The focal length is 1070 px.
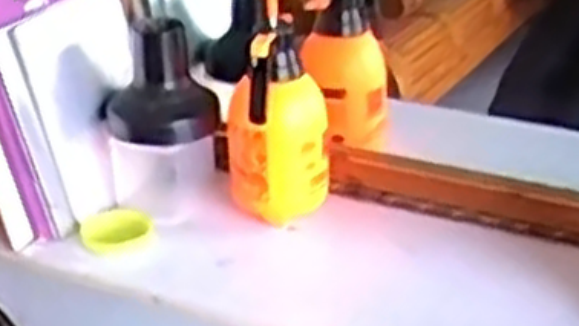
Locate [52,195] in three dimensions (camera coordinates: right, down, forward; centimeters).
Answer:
(-30.5, 4.1, 137.9)

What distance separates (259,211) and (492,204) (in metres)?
0.297

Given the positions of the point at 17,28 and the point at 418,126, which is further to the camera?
the point at 418,126

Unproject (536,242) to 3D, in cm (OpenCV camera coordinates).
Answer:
(30.0, 9.7, 130.8)

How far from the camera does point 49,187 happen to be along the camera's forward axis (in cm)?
137.5

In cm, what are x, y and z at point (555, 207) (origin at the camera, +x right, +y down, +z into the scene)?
(32.7, 5.5, 132.8)

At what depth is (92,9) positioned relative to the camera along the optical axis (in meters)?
1.475

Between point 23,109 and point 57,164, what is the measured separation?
85 millimetres

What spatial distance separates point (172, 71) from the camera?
1398 mm

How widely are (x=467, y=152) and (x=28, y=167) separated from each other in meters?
0.701

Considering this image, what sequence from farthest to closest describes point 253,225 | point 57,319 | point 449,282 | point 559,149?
point 57,319
point 559,149
point 253,225
point 449,282

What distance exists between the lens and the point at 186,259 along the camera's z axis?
1.338 m

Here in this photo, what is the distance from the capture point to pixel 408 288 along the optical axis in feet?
4.139

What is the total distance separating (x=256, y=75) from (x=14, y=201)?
351mm

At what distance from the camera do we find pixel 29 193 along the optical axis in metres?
1.359

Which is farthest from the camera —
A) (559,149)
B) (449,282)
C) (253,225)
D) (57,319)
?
(57,319)

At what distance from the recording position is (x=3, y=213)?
135.8 centimetres

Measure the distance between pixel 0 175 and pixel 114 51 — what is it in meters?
0.256

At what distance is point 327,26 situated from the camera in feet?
4.827

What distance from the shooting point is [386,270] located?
4.269ft

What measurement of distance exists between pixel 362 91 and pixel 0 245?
0.535m

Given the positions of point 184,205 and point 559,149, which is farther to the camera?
point 559,149

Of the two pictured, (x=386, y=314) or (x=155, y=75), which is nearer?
(x=386, y=314)
